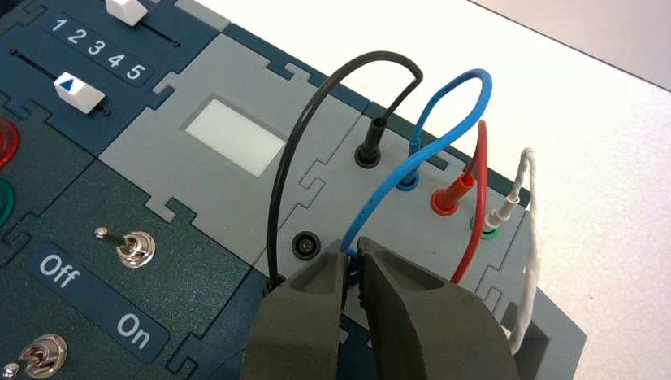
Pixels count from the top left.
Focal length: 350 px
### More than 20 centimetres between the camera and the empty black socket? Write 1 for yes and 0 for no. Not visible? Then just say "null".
0

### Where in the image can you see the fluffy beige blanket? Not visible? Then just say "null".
null

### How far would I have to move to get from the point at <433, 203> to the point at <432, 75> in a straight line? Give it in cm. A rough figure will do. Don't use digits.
seventeen centimetres

